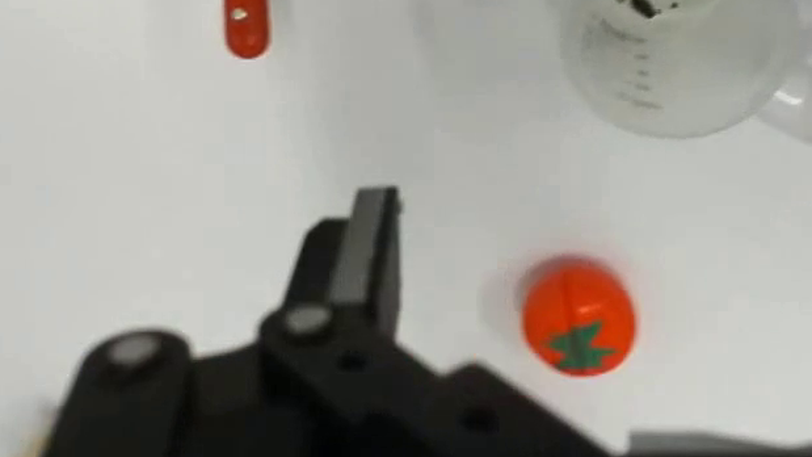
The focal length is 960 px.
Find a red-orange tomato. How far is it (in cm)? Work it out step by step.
Position in the image: (577, 310)
Edge pixels: (532, 286), (628, 350)
Size in the image = sqrt((628 - 532)^2 + (350 - 286)^2) = 115 px
Real size ≈ 6.0 cm
Depth = focal length * real size / size in the image = 960 * 6.0 / 115 = 50.1 cm
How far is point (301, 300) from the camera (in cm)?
12.6
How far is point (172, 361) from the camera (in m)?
0.105
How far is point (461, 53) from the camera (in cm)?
46.5
